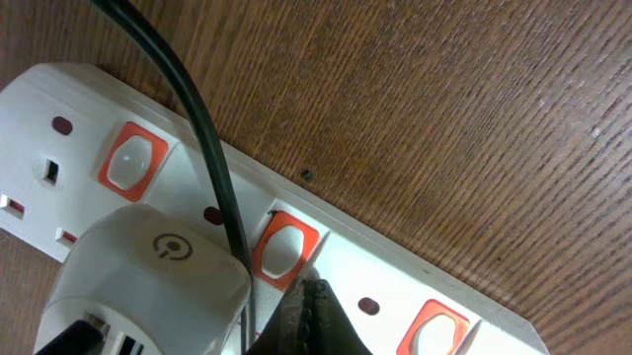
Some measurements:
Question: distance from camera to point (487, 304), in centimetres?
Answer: 10.8 centimetres

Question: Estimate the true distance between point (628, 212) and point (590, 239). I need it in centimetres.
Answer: 1.3 centimetres

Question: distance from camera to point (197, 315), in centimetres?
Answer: 7.4 centimetres

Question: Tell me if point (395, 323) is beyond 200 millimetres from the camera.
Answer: no

